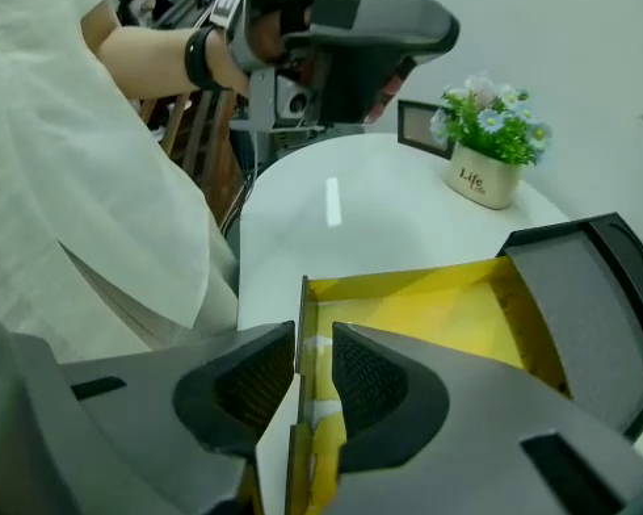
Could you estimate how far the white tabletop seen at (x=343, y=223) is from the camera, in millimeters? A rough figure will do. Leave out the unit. 283
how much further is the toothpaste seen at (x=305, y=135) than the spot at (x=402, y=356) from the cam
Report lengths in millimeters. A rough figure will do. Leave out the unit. No toothpaste in view
